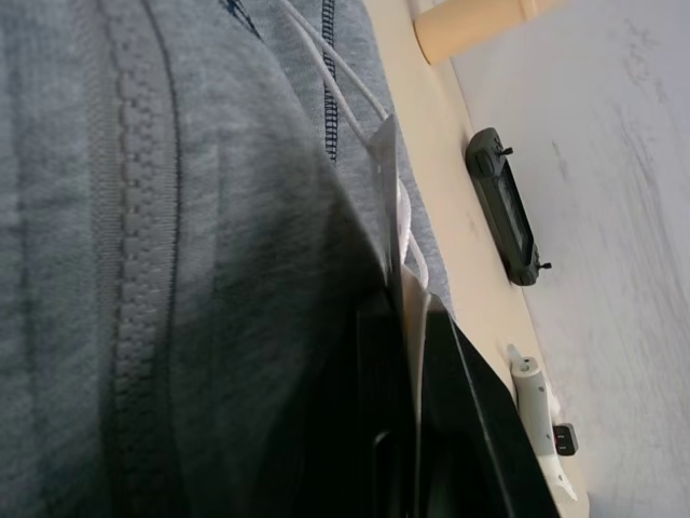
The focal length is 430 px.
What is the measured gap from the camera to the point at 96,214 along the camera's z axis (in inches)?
2.46

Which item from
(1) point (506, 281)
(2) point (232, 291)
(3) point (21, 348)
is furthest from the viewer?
(1) point (506, 281)

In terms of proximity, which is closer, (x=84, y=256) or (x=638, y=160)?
(x=84, y=256)

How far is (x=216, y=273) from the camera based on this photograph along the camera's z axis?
76 millimetres

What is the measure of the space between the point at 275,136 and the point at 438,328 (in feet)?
0.16

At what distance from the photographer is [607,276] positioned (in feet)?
1.88

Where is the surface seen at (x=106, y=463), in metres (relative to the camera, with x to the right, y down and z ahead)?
(-0.035, 0.031, 0.063)

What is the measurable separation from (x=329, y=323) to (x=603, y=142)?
590 millimetres

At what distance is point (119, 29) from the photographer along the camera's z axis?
63mm

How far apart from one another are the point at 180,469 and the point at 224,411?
0.01 m

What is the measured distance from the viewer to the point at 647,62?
0.50m

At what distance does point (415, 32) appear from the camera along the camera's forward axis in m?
0.42

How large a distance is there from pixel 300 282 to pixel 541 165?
578 mm

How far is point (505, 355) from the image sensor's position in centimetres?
42.8

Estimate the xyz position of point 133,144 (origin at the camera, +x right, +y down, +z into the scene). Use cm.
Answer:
(-3.1, -1.7, 6.4)

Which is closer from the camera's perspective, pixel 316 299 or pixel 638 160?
pixel 316 299

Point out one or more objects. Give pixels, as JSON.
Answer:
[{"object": "white paper tag", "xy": [390, 204]}]

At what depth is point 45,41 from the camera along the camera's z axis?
5.9 centimetres
